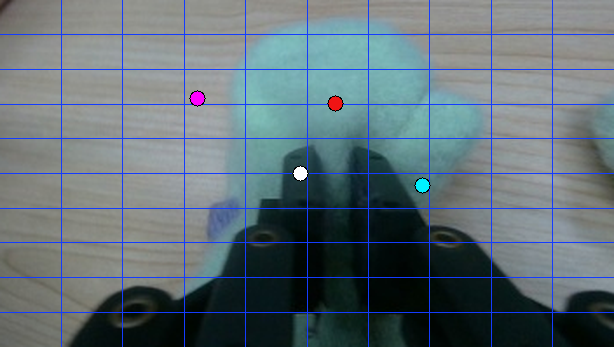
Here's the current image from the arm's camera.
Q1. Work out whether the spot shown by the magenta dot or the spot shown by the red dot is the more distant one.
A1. Probably the spot shown by the magenta dot.

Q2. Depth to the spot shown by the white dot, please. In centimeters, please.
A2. I'd say 8.5 centimeters.

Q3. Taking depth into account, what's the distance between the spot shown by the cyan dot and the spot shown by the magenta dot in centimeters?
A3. ~10.2 centimeters

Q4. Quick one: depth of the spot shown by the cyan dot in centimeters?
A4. Estimated at 9.3 centimeters.

